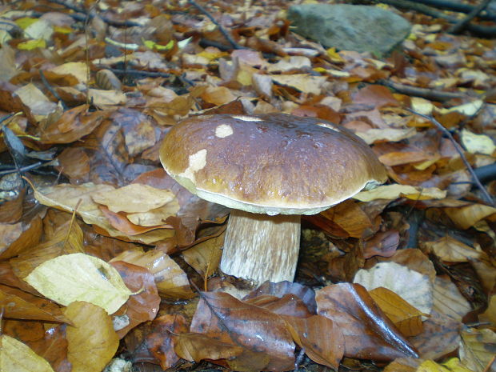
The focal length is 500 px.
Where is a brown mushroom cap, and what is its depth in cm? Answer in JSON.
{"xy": [269, 162], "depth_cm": 25.9}
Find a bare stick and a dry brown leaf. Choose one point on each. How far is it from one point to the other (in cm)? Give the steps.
Bare stick: pixel (460, 154), depth ≈ 39.6 cm
Dry brown leaf: pixel (91, 210), depth ≈ 32.6 cm
Gap across the image ≈ 27.3 cm
Depth gap = 39.6 - 32.6 = 7.0 cm
Total distance = √(gap across the image² + depth gap²) = √(27.3² + 7.0²) = 28.2 cm
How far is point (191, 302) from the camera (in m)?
0.294
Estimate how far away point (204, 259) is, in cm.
32.9
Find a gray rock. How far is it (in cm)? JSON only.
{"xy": [350, 26], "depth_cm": 74.6}
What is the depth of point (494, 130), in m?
0.509
